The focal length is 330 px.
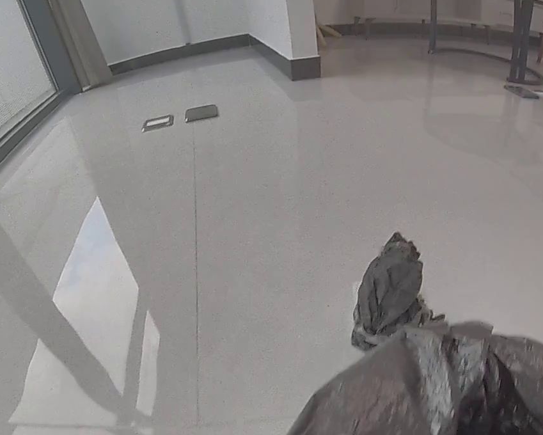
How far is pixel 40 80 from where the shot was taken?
177.5 cm

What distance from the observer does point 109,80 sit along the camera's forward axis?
2.162 meters

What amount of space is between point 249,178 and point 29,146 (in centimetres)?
115.9

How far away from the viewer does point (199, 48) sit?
95.31 inches

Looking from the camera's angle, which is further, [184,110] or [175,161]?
[184,110]

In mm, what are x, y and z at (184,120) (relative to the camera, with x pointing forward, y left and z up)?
(1198, 305, 365)

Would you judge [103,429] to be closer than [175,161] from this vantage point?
Yes

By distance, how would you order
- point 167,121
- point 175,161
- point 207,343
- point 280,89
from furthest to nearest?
point 280,89 → point 167,121 → point 175,161 → point 207,343

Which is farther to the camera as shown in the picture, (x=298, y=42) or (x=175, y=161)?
(x=298, y=42)

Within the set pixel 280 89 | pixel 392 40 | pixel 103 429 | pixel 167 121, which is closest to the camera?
pixel 103 429

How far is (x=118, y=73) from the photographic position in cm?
234.8

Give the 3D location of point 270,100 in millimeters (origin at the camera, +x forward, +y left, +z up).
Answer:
(1291, -10, 450)

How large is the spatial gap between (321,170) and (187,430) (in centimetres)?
64.1

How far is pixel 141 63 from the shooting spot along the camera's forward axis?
2.362m

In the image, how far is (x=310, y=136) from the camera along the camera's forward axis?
38.84 inches

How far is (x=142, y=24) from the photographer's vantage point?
2.216 meters

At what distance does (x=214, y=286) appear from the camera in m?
0.528

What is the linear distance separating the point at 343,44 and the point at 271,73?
876 mm

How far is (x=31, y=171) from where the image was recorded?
101.5 cm

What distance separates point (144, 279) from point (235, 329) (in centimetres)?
20.0

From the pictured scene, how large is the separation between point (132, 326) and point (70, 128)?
1.306 metres

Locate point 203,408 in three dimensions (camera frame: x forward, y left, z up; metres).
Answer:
(0.359, 0.074, -0.233)

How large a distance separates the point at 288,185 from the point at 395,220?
24.2 cm
